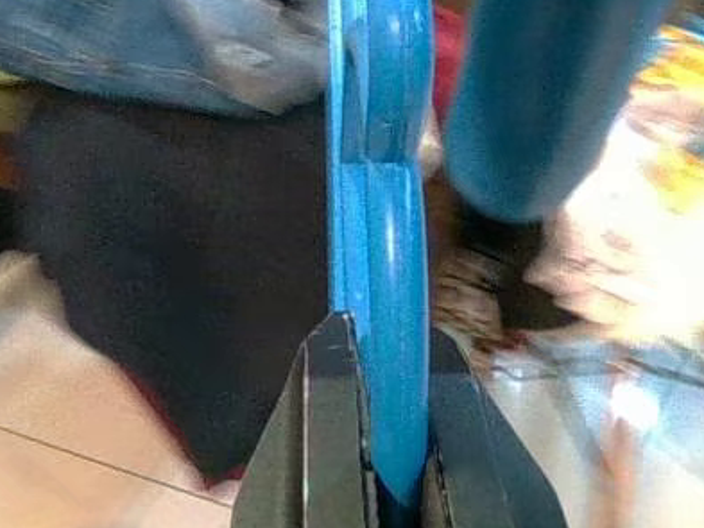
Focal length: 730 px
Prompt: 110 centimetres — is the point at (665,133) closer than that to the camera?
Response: Yes

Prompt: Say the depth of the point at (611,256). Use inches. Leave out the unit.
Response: 27.4

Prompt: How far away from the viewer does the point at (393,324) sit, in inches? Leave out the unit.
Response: 3.0

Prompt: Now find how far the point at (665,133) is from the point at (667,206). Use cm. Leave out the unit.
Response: 6.8

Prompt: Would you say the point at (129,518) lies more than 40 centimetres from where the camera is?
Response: Yes

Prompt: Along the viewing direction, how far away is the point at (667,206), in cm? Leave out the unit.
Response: 68.1

